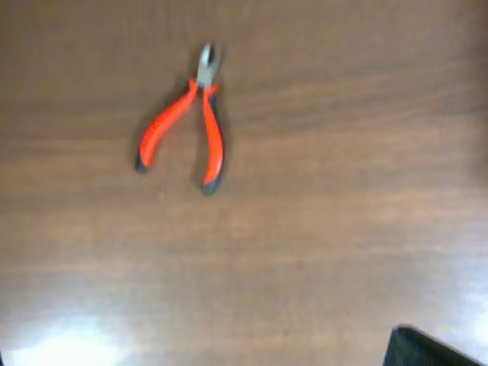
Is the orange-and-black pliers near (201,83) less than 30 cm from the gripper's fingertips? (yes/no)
Yes
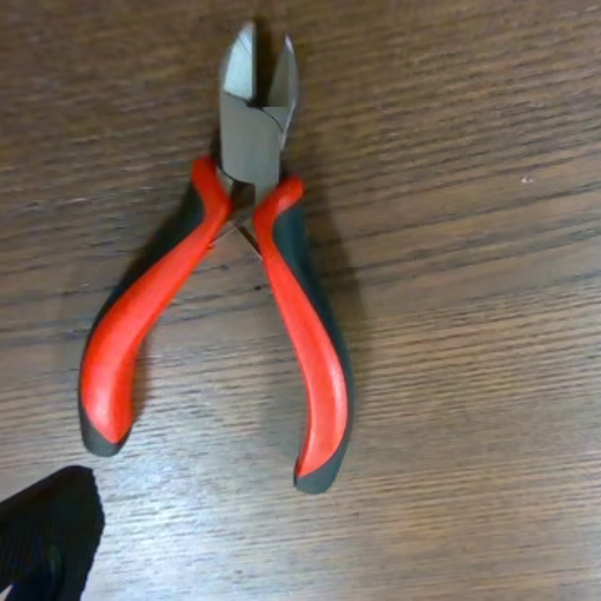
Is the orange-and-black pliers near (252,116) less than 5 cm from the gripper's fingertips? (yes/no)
No
